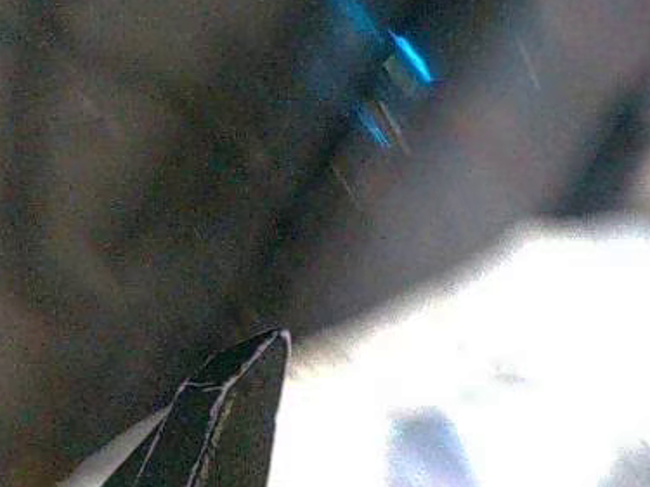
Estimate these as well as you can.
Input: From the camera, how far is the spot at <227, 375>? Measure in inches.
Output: 3.6 inches.
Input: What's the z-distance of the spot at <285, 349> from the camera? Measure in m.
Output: 0.113 metres.
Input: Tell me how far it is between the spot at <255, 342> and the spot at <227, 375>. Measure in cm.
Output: 1.4 centimetres.
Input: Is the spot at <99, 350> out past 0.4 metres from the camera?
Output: Nope.
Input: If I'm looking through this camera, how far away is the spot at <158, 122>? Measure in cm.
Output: 19.3 centimetres.
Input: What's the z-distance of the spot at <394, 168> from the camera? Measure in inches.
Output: 7.9 inches.
